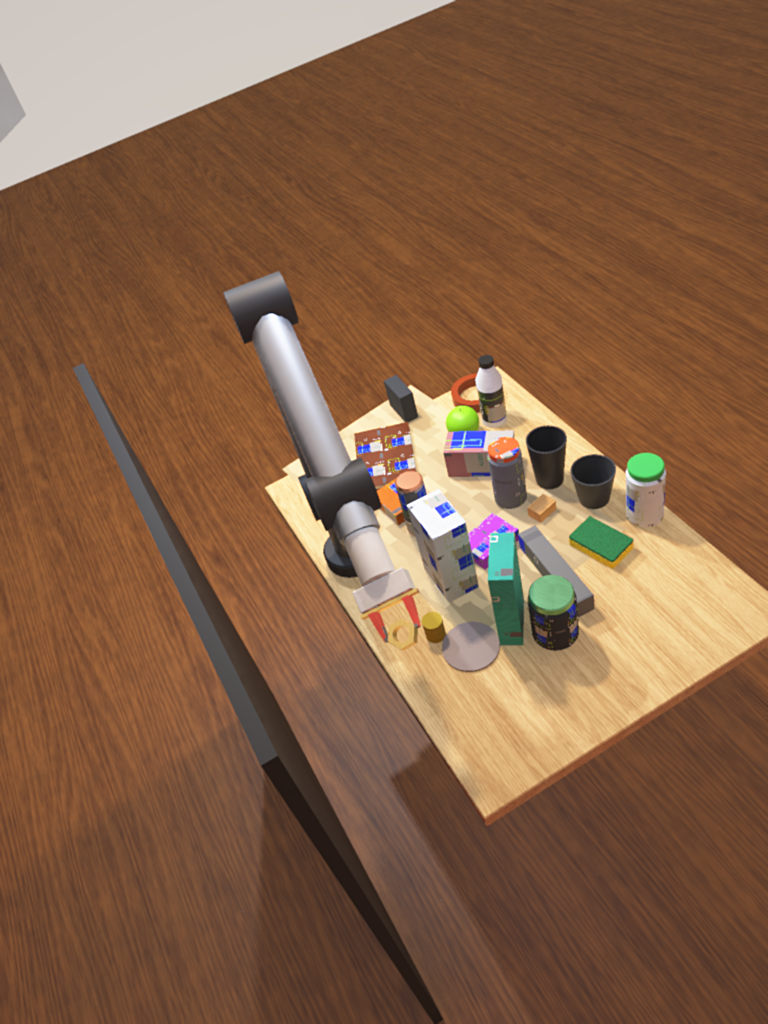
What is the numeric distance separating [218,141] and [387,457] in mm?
3876

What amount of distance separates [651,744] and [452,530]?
918 mm

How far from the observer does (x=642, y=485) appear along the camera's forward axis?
1.47 m

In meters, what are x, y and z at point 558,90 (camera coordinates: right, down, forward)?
(0.914, -2.207, 4.469)

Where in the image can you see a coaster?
[470, 646]

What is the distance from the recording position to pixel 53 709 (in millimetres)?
2404

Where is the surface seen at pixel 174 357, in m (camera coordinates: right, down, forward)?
(-0.859, -0.633, 3.499)

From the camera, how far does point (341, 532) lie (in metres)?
1.26

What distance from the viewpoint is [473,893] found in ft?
6.02

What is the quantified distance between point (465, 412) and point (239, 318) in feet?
2.02

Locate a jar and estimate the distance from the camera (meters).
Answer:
[553,612], 1.333 meters

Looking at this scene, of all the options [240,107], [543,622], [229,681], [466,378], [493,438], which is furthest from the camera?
[240,107]

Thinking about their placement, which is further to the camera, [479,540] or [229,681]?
[479,540]

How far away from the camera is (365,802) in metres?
2.02

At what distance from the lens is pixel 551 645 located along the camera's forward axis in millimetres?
1396

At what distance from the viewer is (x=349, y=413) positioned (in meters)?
3.02

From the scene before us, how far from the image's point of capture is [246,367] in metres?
3.35

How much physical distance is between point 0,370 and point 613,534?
3.09 metres

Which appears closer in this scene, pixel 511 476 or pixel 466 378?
pixel 511 476
